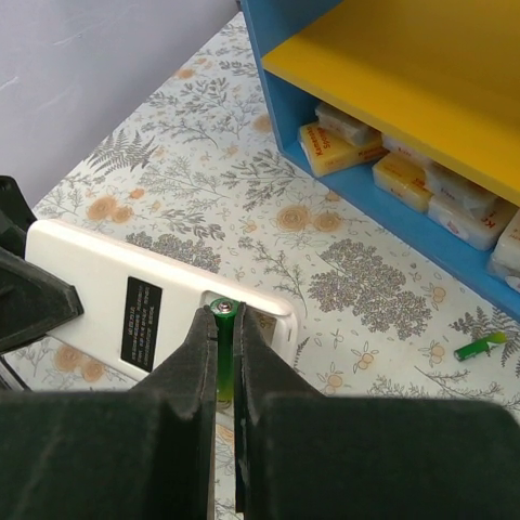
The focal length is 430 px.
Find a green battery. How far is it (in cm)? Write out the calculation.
Location: (483, 346)
Endpoints: (456, 358), (505, 336)
Span in the image = sqrt((505 - 456)**2 + (358 - 336)**2) = 54 px
True span ~ 4.6 cm
Distance = focal length * true span / span in the image = 430 * 4.6 / 54 = 36.6 cm
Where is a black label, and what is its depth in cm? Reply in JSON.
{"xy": [143, 297], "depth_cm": 16.5}
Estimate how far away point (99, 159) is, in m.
0.672
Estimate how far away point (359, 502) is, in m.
0.029
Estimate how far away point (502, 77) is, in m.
0.336
